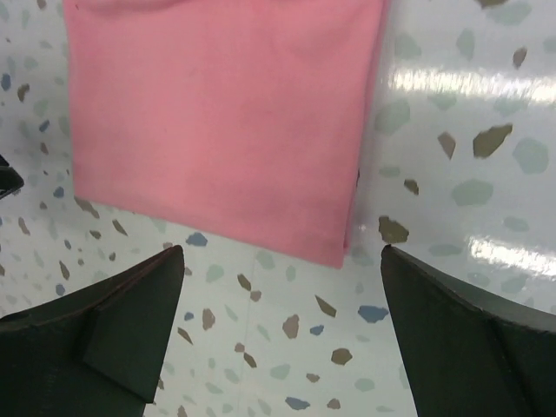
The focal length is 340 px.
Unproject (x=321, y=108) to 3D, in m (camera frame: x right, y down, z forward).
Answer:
(0.021, -0.061, 0.197)

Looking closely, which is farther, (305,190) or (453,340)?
(305,190)

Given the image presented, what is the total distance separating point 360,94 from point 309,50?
39mm

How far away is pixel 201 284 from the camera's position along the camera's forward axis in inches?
10.44

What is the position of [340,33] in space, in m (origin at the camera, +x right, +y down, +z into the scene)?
(0.030, -0.097, 0.183)

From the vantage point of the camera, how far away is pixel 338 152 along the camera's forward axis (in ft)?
0.65

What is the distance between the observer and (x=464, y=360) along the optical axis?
81mm

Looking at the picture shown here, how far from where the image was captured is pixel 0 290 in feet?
1.25

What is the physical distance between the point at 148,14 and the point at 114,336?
0.716ft

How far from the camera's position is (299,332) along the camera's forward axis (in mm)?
242

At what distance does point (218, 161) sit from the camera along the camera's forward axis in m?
0.23

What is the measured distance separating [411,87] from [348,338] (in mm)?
160

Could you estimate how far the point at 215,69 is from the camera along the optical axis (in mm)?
216

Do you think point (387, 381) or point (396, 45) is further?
point (387, 381)

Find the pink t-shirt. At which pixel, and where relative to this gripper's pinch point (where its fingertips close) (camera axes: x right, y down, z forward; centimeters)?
(226,113), offset (-3.7, -8.3, 7.2)

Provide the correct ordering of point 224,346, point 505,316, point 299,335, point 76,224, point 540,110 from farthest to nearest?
point 76,224 → point 224,346 → point 299,335 → point 540,110 → point 505,316

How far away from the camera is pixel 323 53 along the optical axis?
0.19 m

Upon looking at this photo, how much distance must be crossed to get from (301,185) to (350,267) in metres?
0.06
